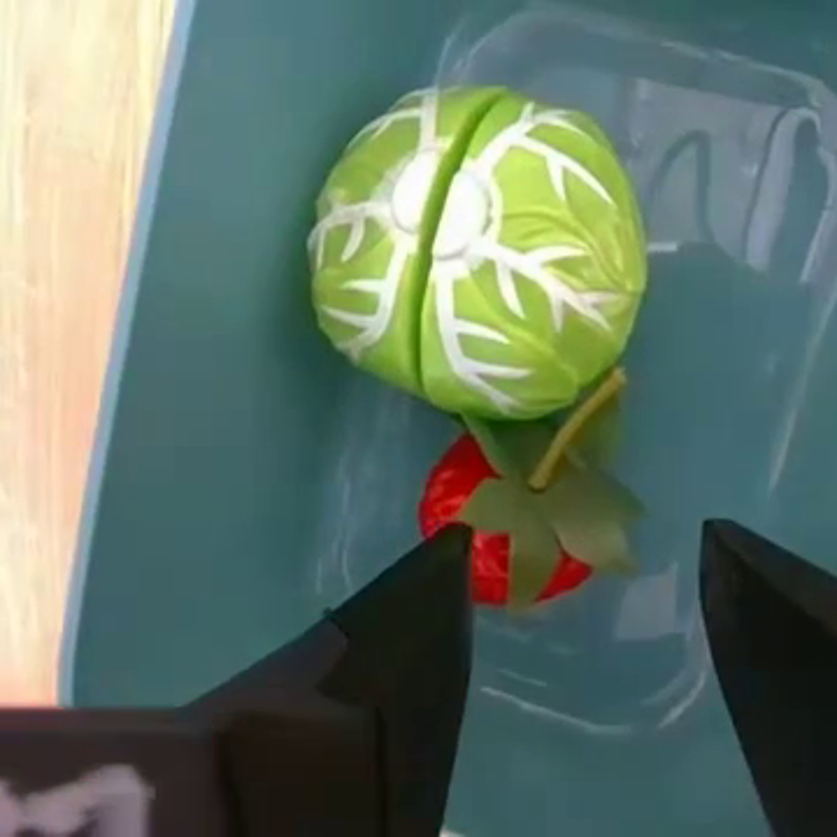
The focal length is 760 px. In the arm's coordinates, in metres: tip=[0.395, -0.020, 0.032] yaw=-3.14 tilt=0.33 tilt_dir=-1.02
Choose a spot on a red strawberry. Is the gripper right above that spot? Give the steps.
Red strawberry: at (496, 545)
Where the gripper would land: (593, 524)
Offset right in the picture ≈ -0.015 m
Offset up in the picture ≈ -0.003 m
Picture right, in the arm's axes = (cos(yaw), sin(yaw)) = (cos(-3.14), sin(-3.14)) = (-1.000, -0.002)
Picture up, in the arm's axes = (-sin(yaw), cos(yaw)) = (0.002, -1.000)
Move = offset right × picture right + offset up × picture up = -0.015 × (-1.000, -0.002) + (-0.003) × (0.002, -1.000) = (0.015, 0.003) m
New position = tip + move = (0.395, -0.020) + (0.015, 0.003) = (0.410, -0.017) m
Distance to move = √(0.015² + 0.003²) = 0.015 m
Lined up (within 0.02 m)? 0.015 < 0.02, so yes
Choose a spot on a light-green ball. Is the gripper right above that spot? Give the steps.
Light-green ball: at (473, 245)
Where the gripper would land: (593, 524)
Offset right in the picture ≈ -0.015 m
Offset up in the picture ≈ 0.042 m
Picture right, in the arm's axes = (cos(yaw), sin(yaw)) = (cos(-3.14), sin(-3.14)) = (-1.000, -0.002)
Picture up, in the arm's axes = (-sin(yaw), cos(yaw)) = (0.002, -1.000)
Move = offset right × picture right + offset up × picture up = -0.015 × (-1.000, -0.002) + 0.042 × (0.002, -1.000) = (0.015, -0.042) m
New position = tip + move = (0.395, -0.020) + (0.015, -0.042) = (0.410, -0.062) m
Distance to move = √(0.015² + (-0.042)²) = 0.045 m
Lined up (within 0.02 m)? 0.045 ≥ 0.02, so no
